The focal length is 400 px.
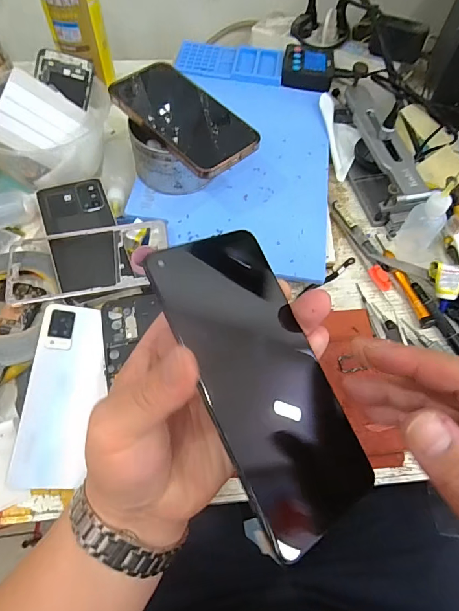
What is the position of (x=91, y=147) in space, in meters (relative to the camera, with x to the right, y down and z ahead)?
(-0.156, -0.178, 0.445)

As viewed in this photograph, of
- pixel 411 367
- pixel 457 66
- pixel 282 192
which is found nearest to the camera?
pixel 411 367

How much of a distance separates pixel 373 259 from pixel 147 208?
0.838 feet

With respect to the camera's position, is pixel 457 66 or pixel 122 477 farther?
pixel 457 66

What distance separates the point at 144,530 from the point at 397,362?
0.168 metres

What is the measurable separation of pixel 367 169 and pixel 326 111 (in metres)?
0.095

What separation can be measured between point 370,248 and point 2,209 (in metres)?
0.414

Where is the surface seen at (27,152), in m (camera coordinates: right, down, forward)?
(-0.216, -0.164, 0.423)

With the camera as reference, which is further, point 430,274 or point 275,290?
point 430,274

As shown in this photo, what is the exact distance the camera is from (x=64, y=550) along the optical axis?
0.224m

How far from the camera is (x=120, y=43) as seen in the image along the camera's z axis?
28.03 inches

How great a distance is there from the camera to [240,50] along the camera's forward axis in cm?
58.1

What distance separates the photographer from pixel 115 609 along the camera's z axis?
0.229m

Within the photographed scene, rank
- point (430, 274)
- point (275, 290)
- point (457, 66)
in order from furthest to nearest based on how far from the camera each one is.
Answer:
point (457, 66), point (430, 274), point (275, 290)

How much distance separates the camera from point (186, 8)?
668 millimetres

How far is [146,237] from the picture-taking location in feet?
1.402

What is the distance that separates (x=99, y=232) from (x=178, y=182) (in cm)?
10.1

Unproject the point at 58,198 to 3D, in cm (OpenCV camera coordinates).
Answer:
(-18.9, -11.9, 43.8)

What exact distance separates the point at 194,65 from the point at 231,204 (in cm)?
25.7

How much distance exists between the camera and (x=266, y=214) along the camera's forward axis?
44.1 centimetres

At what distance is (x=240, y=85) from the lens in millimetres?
551

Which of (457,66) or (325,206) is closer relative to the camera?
(325,206)

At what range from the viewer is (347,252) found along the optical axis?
1.474 ft
